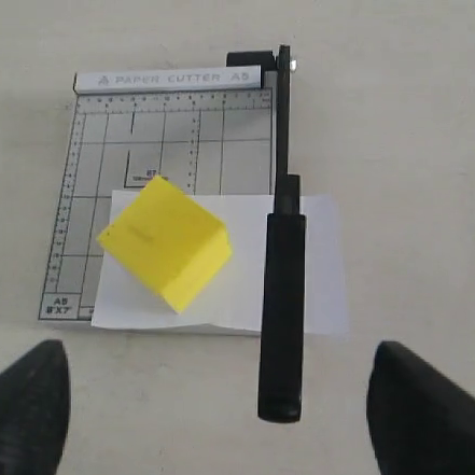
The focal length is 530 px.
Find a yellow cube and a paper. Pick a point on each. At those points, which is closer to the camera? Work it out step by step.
Yellow cube: at (165, 237), depth ≈ 34.2 cm
Paper: at (229, 304), depth ≈ 38.1 cm
Compare the depths: 34.2 < 38.1
Closer: yellow cube
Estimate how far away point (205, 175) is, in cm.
42.5
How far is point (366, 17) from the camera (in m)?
0.507
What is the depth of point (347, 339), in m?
0.399
